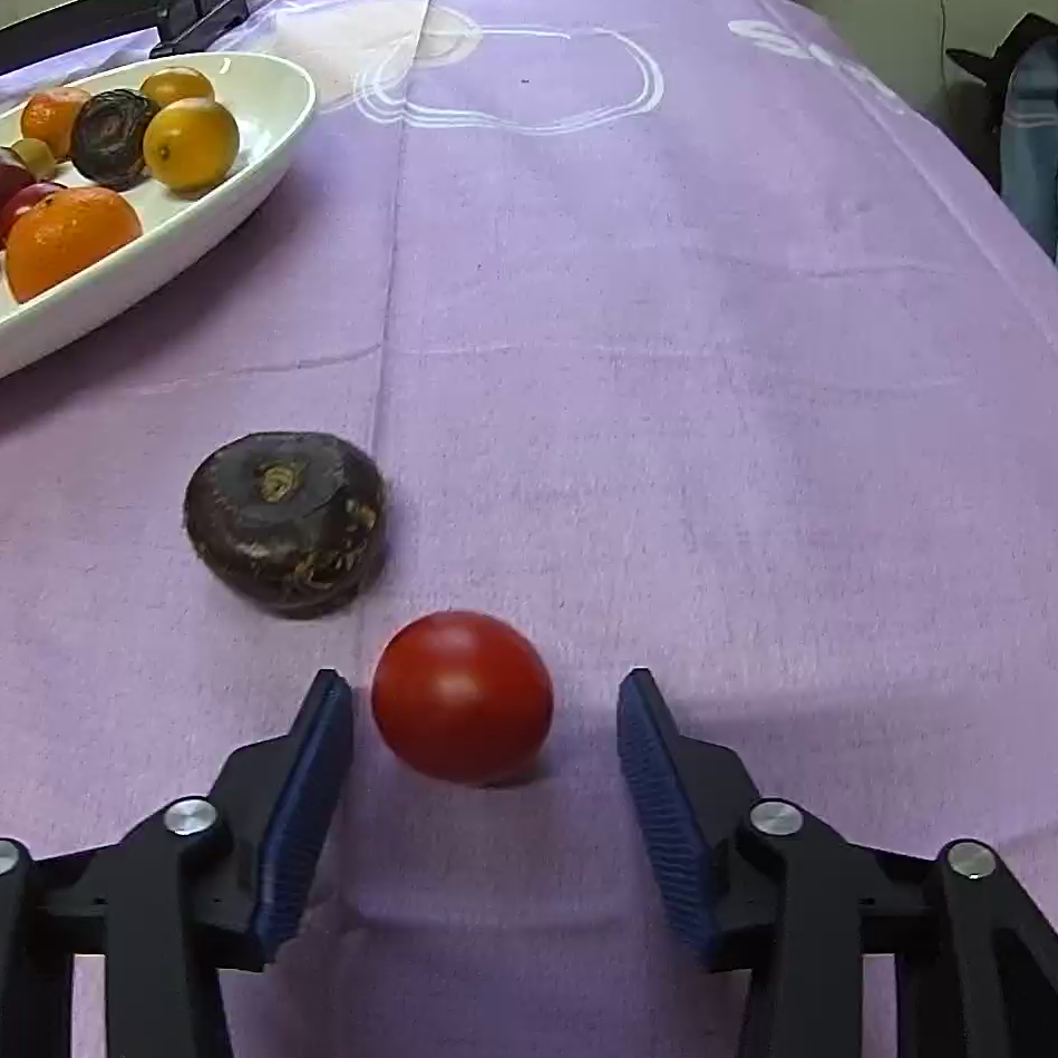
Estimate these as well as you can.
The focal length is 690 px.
Trimming the picture from its right side, which would disappear sooner: the red tomato at x=463, y=695 or the dark brown fruit at x=284, y=523?
A) the red tomato B) the dark brown fruit
Answer:
A
Which edge should a side-to-side scan start from, left or right, if the red tomato at x=463, y=695 is meant to come after the dark brown fruit at x=284, y=523?
A) right B) left
Answer:
B
In image coordinates where y increases downward, which object has the bigger y value: the dark brown fruit at x=284, y=523 or the red tomato at x=463, y=695?
A) the red tomato B) the dark brown fruit
Answer:
A
